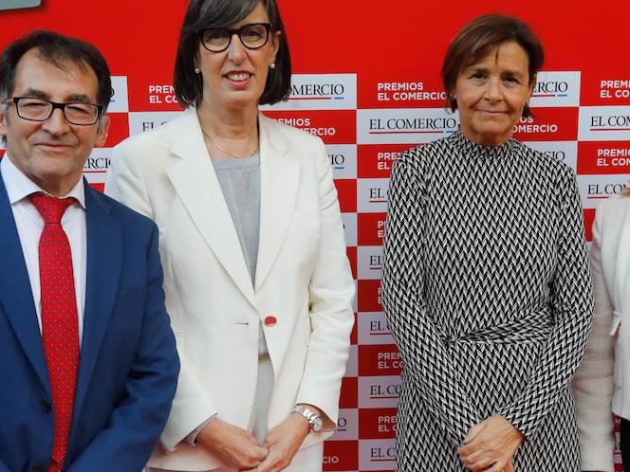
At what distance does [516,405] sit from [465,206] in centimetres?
47

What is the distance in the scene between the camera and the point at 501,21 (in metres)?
1.80

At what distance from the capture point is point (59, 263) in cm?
152

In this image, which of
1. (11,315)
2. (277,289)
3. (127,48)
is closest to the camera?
(11,315)

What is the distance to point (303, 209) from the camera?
1.79 meters

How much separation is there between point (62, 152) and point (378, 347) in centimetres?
116

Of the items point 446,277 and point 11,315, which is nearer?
point 11,315

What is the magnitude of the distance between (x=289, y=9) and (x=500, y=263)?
979mm

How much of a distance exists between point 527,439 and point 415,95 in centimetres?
103

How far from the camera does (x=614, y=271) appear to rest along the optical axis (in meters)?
1.85

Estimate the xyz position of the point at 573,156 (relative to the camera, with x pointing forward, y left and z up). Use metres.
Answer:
(2.27, -0.78, 0.24)

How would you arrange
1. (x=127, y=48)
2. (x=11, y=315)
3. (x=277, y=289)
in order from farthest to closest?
(x=127, y=48) > (x=277, y=289) > (x=11, y=315)

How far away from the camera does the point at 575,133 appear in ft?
7.39

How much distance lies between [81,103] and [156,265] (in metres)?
0.35

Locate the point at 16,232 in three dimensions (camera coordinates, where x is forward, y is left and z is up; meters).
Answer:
(1.49, 0.55, 0.01)

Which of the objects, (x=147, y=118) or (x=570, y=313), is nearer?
(x=570, y=313)

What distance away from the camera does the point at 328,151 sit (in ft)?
7.47

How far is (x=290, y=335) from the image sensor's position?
5.77 feet

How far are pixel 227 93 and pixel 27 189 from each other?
46 cm

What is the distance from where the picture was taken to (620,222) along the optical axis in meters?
1.87

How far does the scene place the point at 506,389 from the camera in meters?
1.71

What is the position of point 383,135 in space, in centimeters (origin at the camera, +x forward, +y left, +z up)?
(226, -20, 30)

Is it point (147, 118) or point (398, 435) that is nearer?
point (398, 435)
